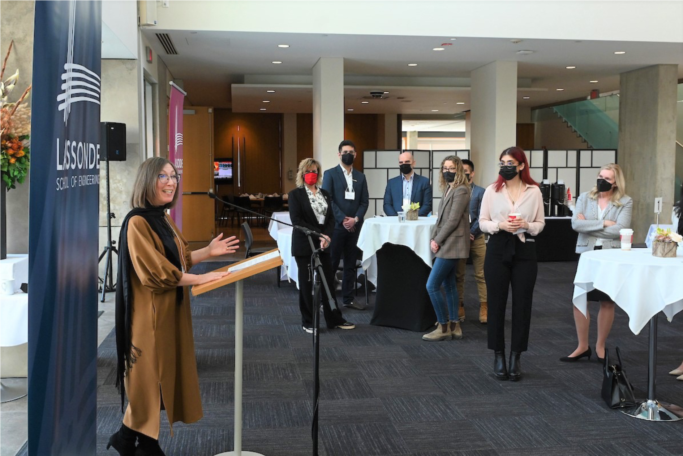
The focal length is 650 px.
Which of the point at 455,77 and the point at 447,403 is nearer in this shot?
the point at 447,403

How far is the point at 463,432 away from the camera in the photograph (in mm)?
3664

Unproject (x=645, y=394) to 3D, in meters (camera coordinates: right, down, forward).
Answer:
(1.98, 1.09, 4.24)

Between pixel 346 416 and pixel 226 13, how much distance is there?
21.2 ft

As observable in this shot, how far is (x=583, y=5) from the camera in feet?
30.8

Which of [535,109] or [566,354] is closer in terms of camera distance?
[566,354]

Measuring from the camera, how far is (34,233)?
201 cm

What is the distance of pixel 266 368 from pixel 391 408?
121 centimetres

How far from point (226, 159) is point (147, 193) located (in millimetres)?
17219

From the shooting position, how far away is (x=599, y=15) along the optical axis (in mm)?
9438

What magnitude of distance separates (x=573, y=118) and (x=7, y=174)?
48.4 ft

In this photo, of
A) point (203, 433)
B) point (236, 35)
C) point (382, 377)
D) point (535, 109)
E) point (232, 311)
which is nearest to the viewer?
point (203, 433)

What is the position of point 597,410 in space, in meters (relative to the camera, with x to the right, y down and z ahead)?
(1.57, 1.12, 4.00)

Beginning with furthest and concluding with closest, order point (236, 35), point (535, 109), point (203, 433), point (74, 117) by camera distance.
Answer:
point (535, 109)
point (236, 35)
point (203, 433)
point (74, 117)

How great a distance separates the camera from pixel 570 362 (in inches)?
199

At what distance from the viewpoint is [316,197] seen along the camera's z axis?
19.4ft

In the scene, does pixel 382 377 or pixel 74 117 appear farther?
pixel 382 377

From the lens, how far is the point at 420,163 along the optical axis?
12.7 m

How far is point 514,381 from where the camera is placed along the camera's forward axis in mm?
4562

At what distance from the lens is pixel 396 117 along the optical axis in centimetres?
1983

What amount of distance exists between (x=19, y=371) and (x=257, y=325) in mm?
2263

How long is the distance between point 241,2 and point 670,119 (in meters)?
8.08

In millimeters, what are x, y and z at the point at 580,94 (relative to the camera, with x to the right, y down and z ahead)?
(6016, -3360, 16406)
